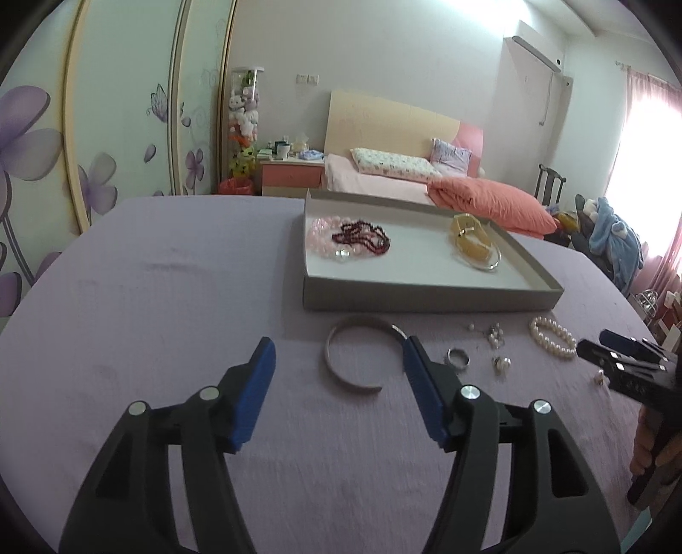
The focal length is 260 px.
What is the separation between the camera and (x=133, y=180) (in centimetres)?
79.3

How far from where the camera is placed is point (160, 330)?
0.170m

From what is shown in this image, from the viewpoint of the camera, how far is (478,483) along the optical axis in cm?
3.9

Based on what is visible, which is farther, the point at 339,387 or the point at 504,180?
the point at 504,180

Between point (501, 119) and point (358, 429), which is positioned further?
point (501, 119)

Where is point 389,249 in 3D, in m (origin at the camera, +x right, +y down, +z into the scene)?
(0.061, -0.035, 0.317)

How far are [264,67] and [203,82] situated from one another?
58.8cm

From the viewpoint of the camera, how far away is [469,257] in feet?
1.107

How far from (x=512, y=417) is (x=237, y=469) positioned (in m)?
0.135

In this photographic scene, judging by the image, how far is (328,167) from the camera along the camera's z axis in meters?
1.748

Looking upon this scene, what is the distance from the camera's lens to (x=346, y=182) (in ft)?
4.878

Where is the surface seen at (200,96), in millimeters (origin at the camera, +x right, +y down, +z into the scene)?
(-910, -1188, 1224)

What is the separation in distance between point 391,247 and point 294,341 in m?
0.186

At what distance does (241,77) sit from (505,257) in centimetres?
207.9

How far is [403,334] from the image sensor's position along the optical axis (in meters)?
0.202

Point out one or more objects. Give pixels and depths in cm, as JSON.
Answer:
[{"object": "tray", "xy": [427, 295], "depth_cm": 21.5}]

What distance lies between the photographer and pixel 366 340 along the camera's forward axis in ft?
0.656

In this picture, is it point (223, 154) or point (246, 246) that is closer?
point (246, 246)
